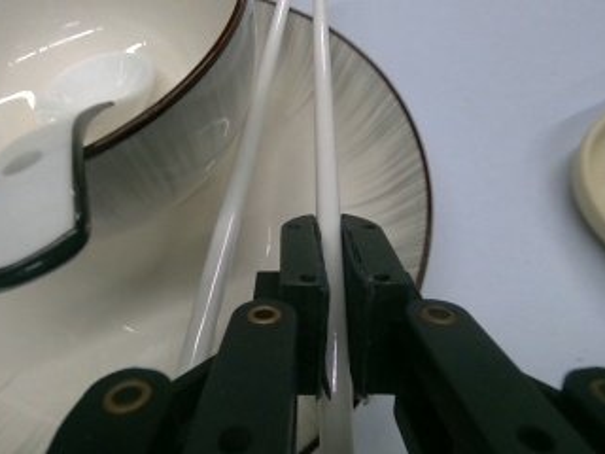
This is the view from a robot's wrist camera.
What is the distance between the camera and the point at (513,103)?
16.9 cm
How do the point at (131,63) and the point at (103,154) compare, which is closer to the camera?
the point at (103,154)
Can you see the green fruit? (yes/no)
no
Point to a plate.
(377,142)
